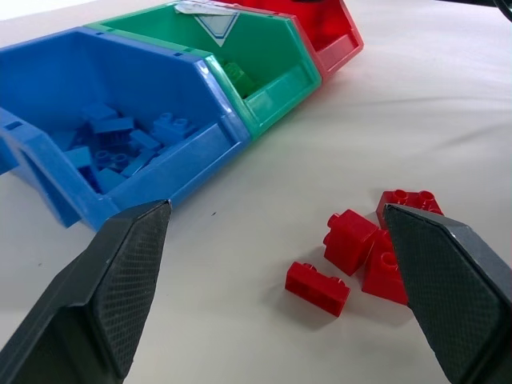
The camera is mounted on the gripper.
Operator: Report the longest visible dimension of the small red studded block at pixel (326,292). Measure in inches. Tell me briefly.
Robot: Maybe 1.3 in.
Operator: How broad is the small red studded block at pixel (326,292) (inches)? Tell me briefly.
Robot: 0.6 in wide.
